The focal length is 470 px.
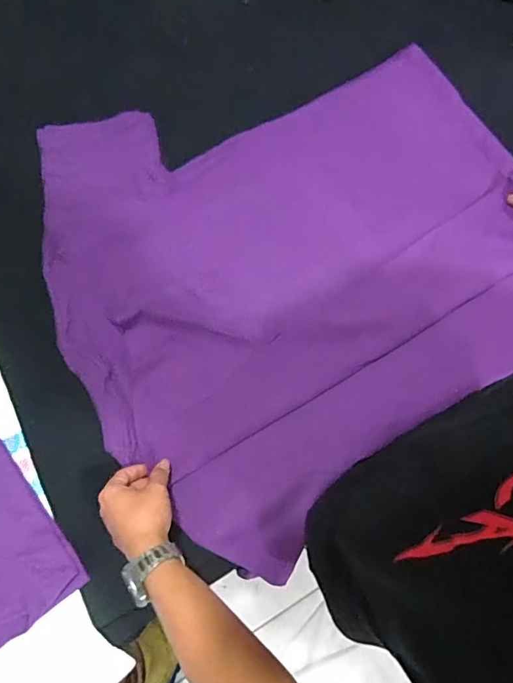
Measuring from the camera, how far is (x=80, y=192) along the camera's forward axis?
741 millimetres

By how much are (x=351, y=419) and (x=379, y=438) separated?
45 mm

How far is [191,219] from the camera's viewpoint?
0.721 meters

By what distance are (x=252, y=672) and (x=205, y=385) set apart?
351 mm

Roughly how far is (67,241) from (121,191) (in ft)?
0.369

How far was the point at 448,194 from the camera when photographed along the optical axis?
2.369 feet

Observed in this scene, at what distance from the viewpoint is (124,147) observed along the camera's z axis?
75.9 centimetres

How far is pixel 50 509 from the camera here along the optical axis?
1.953 feet

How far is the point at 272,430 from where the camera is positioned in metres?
0.621

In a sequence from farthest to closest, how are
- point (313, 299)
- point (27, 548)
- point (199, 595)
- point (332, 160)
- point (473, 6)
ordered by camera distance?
point (473, 6), point (332, 160), point (313, 299), point (27, 548), point (199, 595)

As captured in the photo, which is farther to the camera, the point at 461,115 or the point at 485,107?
the point at 485,107

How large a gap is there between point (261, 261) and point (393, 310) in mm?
207

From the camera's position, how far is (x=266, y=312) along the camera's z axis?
0.676 meters

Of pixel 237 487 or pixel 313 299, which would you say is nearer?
pixel 237 487

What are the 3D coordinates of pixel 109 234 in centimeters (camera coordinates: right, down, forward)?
(-21.6, -15.0, 71.3)

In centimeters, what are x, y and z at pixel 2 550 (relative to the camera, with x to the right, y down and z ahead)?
(-31.6, 26.5, 56.8)

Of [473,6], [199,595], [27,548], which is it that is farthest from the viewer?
[473,6]

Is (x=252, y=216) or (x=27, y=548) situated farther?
(x=252, y=216)

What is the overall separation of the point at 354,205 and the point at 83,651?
0.804 metres

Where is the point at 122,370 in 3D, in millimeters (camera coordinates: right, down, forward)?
(-185, 47, 650)

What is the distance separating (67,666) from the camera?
662mm

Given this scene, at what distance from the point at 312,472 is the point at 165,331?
0.923ft

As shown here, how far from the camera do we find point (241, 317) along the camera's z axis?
67.1cm
